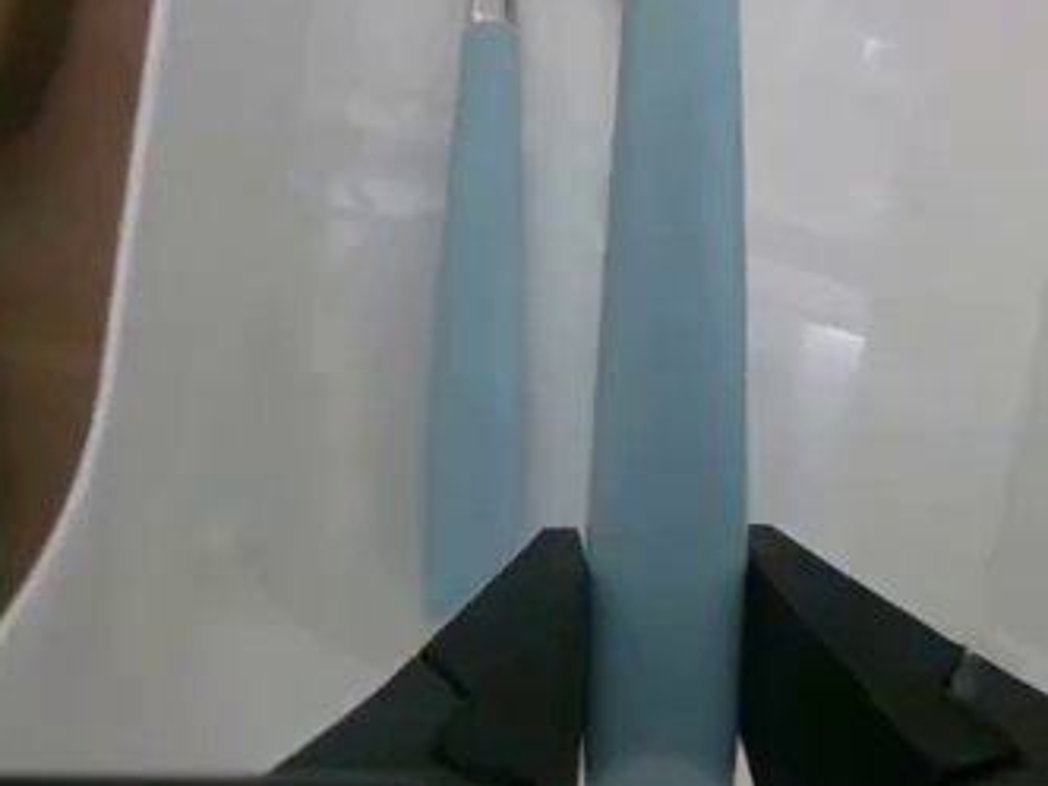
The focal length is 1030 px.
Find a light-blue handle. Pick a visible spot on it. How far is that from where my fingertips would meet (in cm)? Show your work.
Where the fingertips would meet: at (650, 567), depth ≈ 10.9 cm
Light-blue handle: at (478, 307), depth ≈ 15.2 cm
Forward = object depth - fingertip depth = 15.2 - 10.9 = 4.3 cm
Right of the fingertips ≈ -2.1 cm
Down from the fingertips ≈ -3.1 cm
Distance = sqrt(forward^2 + right^2 + down^2) = sqrt(4.3^2 + (-2.1)^2 + (-3.1)^2) = 5.7 cm
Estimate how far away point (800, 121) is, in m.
0.16
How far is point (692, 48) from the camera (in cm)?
10.7
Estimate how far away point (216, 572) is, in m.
0.16
